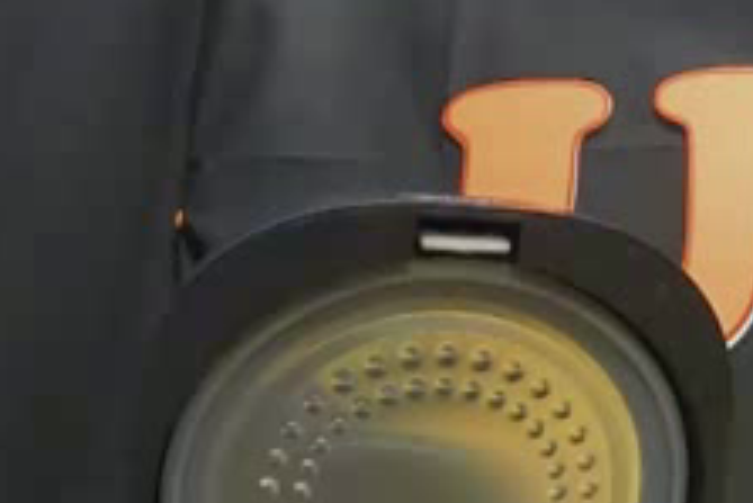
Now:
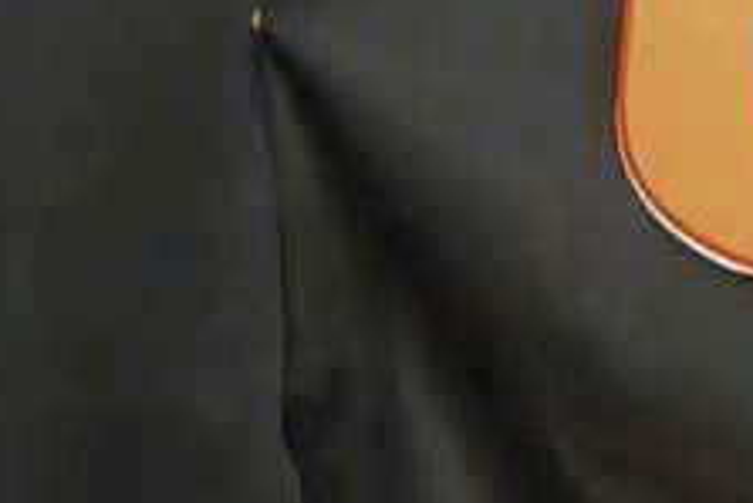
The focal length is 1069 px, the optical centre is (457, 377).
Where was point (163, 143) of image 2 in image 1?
[91, 303]
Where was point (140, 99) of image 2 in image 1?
[78, 265]
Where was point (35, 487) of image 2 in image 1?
out of view
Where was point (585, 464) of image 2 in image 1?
out of view
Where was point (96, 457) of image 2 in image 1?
out of view
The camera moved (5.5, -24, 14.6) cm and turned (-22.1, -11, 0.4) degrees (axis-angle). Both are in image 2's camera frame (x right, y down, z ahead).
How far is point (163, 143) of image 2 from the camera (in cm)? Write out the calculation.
In image 1: (91, 303)
Lens distortion: too large to triangulate
Estimated depth ≈ 74.4 cm
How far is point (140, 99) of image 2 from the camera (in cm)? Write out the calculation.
In image 1: (78, 265)
Lens distortion: too large to triangulate
Estimated depth ≈ 72.2 cm
